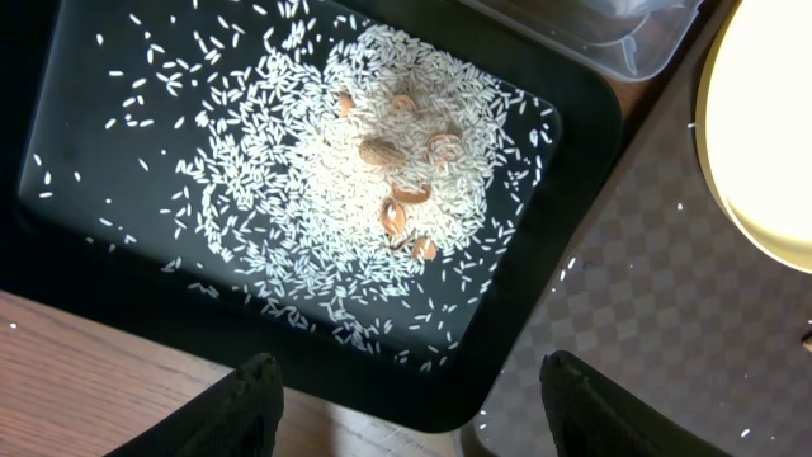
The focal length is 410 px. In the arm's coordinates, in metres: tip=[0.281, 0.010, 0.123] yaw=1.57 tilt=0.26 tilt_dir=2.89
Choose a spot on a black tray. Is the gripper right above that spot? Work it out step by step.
Black tray: at (114, 293)
Where the gripper would land: (391, 244)
Offset right in the image ≈ -0.138 m
Offset up in the image ≈ -0.021 m
Image right, in the arm's axes = (cos(yaw), sin(yaw)) = (cos(1.57), sin(1.57)) = (0.001, 1.000)
Image up, in the arm's axes = (-sin(yaw), cos(yaw)) = (-1.000, 0.001)
Move = offset right × image right + offset up × image up = -0.138 × (0.001, 1.000) + (-0.021) × (-1.000, 0.001) = (0.021, -0.138) m
Goal = tip + move = (0.281, 0.010) + (0.021, -0.138) = (0.302, -0.128) m
Distance to move = √(0.021² + (-0.138)²) = 0.140 m
Lined up (within 0.02 m)? 0.140 ≥ 0.02, so no
